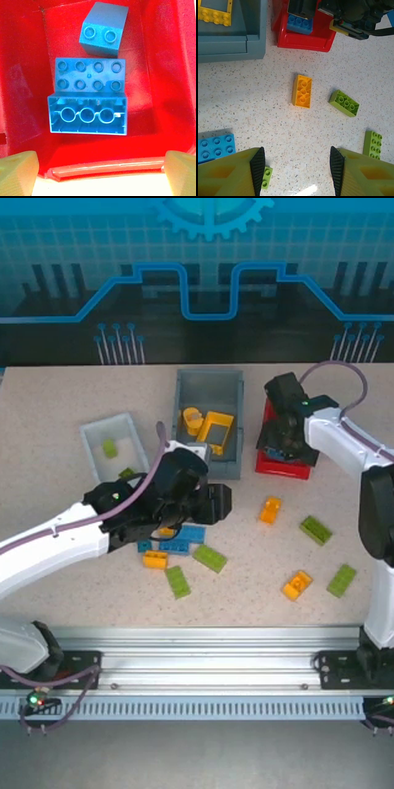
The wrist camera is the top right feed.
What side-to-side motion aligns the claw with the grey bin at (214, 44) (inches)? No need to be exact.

Left: 5 in

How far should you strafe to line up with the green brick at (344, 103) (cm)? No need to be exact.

Right: 10 cm

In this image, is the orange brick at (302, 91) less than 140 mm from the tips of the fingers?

No

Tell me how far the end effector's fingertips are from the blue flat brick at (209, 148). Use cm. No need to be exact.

19 cm

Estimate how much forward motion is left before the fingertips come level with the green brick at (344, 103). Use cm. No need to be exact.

23 cm

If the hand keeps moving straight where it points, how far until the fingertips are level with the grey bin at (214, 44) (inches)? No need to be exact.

7 in

